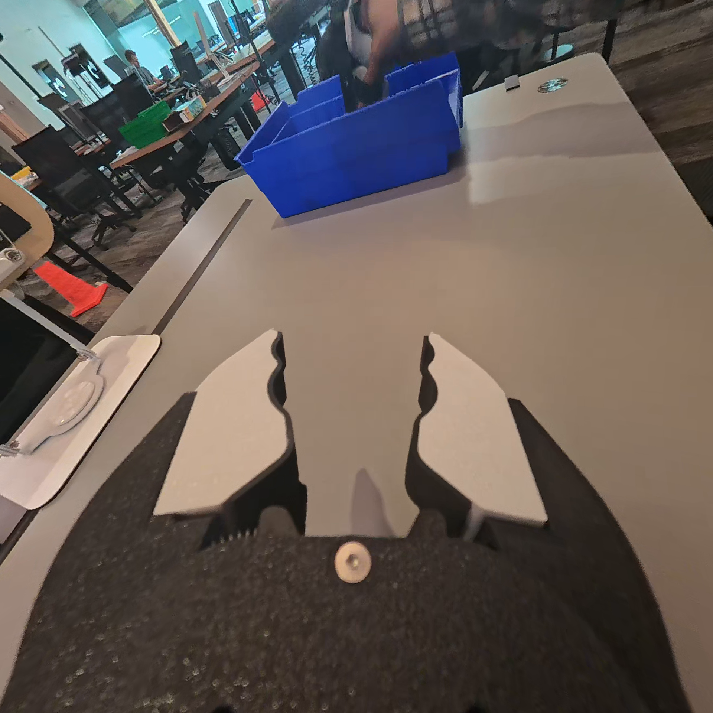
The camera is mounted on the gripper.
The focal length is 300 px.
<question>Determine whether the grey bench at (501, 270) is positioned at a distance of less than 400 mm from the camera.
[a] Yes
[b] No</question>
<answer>[a]</answer>
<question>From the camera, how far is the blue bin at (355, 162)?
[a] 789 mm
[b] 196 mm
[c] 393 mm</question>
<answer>[c]</answer>
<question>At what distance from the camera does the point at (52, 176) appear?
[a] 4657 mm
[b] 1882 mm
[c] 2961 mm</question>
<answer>[c]</answer>
